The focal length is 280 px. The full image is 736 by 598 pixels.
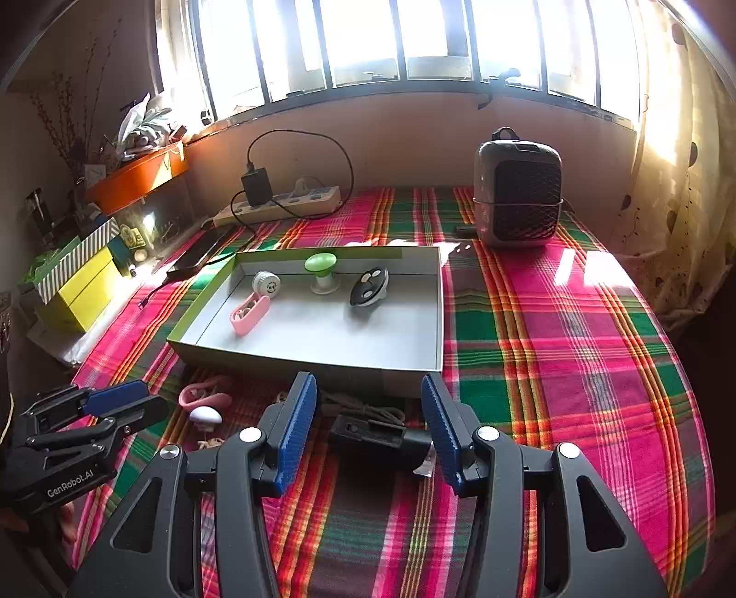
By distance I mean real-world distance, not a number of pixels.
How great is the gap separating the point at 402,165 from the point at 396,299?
1.164ft

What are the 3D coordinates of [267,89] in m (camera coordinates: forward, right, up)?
(0.422, -0.200, 0.448)

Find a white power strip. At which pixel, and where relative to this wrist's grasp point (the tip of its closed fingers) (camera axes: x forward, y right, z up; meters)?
(316, 204), offset (0.320, -0.085, 0.212)

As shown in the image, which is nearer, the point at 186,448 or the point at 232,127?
the point at 186,448

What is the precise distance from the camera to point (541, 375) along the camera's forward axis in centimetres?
18.4

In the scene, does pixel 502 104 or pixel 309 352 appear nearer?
pixel 309 352

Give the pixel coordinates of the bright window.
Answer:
[414, 36]

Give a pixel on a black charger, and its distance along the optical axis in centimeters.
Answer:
[257,185], 46.2 centimeters

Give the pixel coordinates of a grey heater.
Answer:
(517, 188)

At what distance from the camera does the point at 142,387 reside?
0.16 meters

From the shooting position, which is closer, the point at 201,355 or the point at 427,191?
the point at 201,355

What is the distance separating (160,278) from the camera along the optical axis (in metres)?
0.39

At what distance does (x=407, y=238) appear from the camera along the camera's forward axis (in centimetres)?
35.9

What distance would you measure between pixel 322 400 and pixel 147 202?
0.56m

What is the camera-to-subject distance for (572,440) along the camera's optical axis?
140 millimetres

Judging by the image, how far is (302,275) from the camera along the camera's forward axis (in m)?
0.32

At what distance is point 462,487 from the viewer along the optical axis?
0.06 metres

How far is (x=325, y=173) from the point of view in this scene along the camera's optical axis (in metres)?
0.53

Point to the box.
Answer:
[87, 285]

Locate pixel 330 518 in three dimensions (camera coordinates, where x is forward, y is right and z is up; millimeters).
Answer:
(134, -21, -124)

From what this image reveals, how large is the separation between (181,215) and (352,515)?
68.4cm

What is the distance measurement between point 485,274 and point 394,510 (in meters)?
0.24
